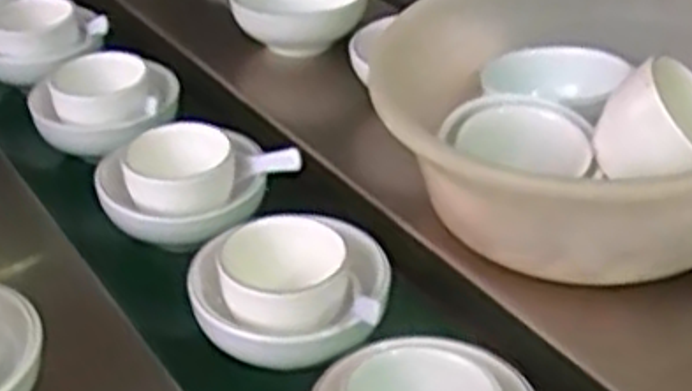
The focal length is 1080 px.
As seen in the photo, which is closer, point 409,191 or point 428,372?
point 428,372

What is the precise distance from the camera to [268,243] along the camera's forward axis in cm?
65.5

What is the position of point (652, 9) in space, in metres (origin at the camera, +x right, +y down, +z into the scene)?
(0.212, -0.129, 0.764)

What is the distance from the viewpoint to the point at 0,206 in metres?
0.991

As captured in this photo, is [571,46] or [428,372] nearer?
[428,372]

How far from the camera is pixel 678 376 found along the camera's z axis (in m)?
0.607

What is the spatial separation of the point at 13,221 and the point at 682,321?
0.617m

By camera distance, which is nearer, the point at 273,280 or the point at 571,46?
the point at 273,280

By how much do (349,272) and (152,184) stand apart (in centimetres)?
15.9

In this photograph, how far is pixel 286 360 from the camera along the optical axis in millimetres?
618

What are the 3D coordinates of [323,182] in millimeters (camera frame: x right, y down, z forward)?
(-15, -9, 723)

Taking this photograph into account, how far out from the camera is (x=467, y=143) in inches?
25.96

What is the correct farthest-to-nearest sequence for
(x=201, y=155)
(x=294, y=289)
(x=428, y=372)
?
(x=201, y=155), (x=294, y=289), (x=428, y=372)

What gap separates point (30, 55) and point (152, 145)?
21.9 centimetres

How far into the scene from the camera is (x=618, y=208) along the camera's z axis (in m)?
0.577

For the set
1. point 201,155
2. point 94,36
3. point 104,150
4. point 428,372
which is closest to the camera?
point 428,372

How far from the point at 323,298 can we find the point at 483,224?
10.2 centimetres

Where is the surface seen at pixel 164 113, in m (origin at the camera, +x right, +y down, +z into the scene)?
(-0.136, -0.061, 0.805)

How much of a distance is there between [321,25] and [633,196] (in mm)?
418

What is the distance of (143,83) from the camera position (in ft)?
2.730

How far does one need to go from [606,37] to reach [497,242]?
0.226m

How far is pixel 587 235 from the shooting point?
60.0 cm

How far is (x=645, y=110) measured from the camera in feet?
2.052
